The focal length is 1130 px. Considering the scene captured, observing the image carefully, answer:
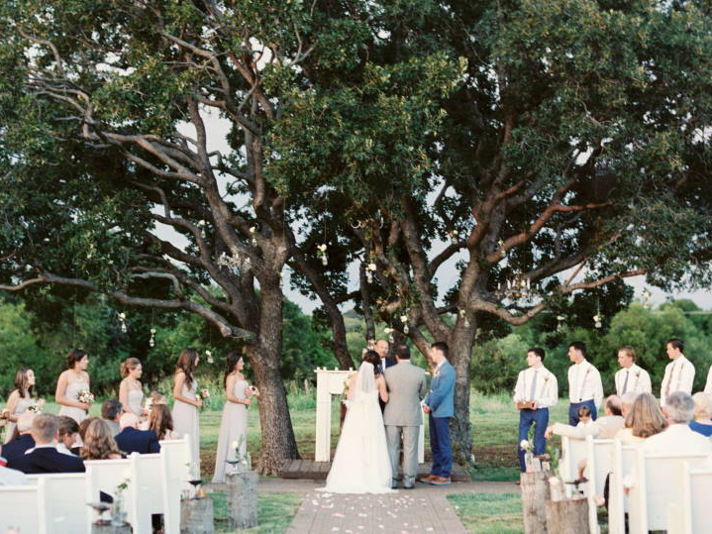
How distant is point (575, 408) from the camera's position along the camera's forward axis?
49.7 ft

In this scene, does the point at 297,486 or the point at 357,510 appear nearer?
the point at 357,510

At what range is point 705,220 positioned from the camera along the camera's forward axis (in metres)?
18.0

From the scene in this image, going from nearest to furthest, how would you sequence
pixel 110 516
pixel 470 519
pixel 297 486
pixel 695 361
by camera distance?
pixel 110 516 → pixel 470 519 → pixel 297 486 → pixel 695 361

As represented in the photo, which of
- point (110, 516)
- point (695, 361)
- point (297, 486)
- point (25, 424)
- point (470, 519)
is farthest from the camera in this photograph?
point (695, 361)

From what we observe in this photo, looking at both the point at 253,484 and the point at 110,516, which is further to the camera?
the point at 253,484

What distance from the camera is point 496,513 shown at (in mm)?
12754

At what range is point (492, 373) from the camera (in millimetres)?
55103

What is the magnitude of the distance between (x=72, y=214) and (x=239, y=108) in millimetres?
3408

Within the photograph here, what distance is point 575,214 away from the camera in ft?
70.4

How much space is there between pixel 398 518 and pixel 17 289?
941 cm

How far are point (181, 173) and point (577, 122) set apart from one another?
6570 millimetres

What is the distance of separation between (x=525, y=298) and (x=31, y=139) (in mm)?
8643

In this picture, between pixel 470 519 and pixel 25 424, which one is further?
pixel 470 519

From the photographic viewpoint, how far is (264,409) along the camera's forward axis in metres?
19.7

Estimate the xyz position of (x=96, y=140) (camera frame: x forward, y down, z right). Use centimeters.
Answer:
(1885, -210, -430)

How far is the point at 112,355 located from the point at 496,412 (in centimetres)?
2206

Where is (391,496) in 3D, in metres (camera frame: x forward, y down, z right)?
(14.53, 2.95, 0.46)

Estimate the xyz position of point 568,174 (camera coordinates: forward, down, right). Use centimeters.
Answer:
(1995, -163, 377)

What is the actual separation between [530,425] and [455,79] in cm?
540

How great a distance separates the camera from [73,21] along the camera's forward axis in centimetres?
1839

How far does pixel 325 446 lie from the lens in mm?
17981

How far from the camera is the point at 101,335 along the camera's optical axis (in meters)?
52.3
